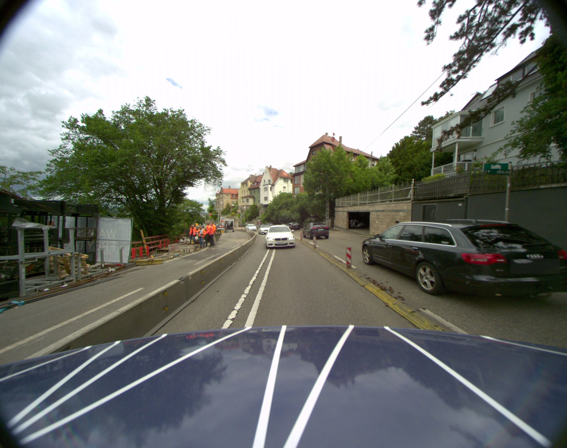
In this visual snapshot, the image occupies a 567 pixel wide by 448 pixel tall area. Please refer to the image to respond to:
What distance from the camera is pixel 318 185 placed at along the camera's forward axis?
29.6 metres

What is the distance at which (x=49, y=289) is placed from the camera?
5.27 m

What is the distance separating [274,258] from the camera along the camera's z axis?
977 centimetres

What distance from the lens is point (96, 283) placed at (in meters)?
6.14

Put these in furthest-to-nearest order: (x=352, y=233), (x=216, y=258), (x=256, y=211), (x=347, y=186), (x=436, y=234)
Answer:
(x=256, y=211) → (x=347, y=186) → (x=352, y=233) → (x=216, y=258) → (x=436, y=234)

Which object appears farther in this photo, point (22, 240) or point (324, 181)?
point (324, 181)

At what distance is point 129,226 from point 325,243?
1173cm

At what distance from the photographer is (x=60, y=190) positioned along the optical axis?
1538cm

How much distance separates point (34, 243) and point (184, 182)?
15.7 m

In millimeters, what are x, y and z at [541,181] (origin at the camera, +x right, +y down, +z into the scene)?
(9423, -1647, 7294)

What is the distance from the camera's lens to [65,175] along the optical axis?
16.1 m

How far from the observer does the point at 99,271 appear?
24.1 feet

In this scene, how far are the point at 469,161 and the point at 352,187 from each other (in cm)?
1291

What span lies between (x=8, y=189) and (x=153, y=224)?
9.08 metres

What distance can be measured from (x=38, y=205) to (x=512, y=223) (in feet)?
48.4

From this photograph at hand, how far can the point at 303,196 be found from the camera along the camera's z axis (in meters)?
43.6

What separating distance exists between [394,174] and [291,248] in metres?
34.4

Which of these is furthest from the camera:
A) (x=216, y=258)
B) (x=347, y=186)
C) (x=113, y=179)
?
(x=347, y=186)

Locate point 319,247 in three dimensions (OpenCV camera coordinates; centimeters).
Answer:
(220, 137, 1256)

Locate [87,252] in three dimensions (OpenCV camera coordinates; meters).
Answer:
(-7.84, 1.05, 7.92)

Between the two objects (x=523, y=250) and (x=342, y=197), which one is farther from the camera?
(x=342, y=197)

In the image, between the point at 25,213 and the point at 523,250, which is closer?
the point at 523,250

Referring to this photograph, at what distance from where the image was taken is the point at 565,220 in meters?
4.78
